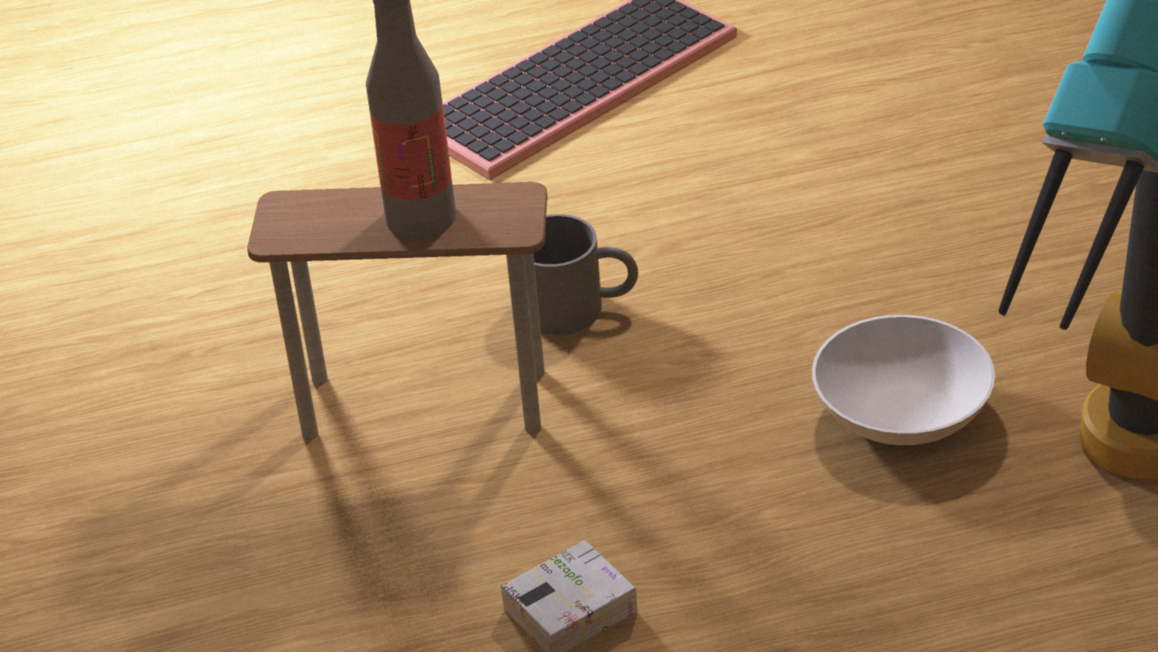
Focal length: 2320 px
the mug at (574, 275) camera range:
7.0 feet
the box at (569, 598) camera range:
6.1 feet
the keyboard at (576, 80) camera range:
8.1 feet
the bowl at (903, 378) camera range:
6.8 feet
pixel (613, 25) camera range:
8.3 feet
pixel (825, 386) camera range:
6.7 feet
